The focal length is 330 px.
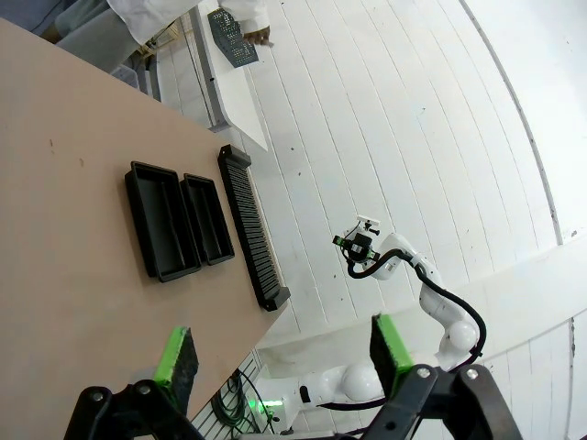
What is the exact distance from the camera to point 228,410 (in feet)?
2.575

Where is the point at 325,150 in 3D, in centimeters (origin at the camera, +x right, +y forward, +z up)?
(21.6, 212.7, 48.2)

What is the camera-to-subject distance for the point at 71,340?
289mm

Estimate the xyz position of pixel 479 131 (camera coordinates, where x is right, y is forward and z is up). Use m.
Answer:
(1.219, 1.869, 0.606)

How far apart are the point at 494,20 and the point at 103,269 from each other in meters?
2.755

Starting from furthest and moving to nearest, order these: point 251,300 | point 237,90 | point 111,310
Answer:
point 237,90, point 251,300, point 111,310

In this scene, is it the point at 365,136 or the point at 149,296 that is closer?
the point at 149,296

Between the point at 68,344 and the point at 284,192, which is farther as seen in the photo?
the point at 284,192

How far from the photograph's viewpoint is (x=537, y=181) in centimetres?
175.8

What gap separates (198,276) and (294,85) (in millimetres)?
1895

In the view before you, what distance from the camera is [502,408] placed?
0.072 metres

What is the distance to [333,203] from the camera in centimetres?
210.7

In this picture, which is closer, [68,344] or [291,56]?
[68,344]

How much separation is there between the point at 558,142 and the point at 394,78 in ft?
4.092

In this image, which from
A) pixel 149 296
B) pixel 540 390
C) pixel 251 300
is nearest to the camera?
pixel 149 296

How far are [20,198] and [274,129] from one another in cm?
204.0

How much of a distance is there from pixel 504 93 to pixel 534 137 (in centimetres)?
36.0

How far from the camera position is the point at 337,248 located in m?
2.086

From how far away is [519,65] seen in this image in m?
1.767

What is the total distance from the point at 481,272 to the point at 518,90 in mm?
1284

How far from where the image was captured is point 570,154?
1.674m

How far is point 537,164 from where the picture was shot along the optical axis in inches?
69.29

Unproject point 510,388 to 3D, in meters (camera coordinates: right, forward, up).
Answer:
(1.504, 1.736, -1.128)
